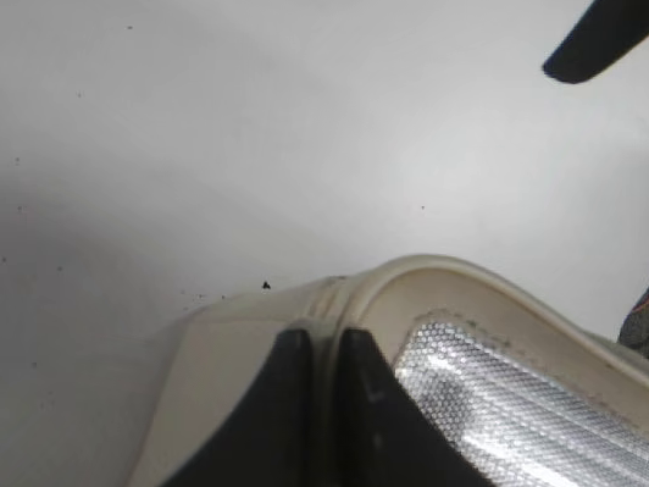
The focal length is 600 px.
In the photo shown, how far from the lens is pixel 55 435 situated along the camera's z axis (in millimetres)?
221

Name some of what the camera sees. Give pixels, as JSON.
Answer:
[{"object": "bag", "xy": [492, 396]}]

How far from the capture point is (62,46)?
0.803ft

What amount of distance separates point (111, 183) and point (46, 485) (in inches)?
4.49

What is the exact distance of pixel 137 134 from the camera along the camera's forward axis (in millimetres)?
251

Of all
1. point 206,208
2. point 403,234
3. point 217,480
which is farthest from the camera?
point 403,234

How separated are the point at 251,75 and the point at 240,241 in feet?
0.260

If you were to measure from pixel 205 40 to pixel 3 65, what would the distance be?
0.277ft

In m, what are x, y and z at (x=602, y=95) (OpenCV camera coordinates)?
(0.168, -0.089, 0.366)

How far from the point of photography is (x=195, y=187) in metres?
0.257

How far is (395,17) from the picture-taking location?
1.034ft

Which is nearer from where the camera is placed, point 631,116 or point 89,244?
point 89,244

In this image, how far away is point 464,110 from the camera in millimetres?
322

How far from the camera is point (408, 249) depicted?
0.964 ft

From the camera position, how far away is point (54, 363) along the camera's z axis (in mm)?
225

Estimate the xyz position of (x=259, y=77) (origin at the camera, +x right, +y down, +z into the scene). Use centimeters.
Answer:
(-3.1, -7.8, 27.8)

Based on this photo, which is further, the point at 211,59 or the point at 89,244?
the point at 211,59

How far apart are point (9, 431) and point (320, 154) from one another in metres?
0.169
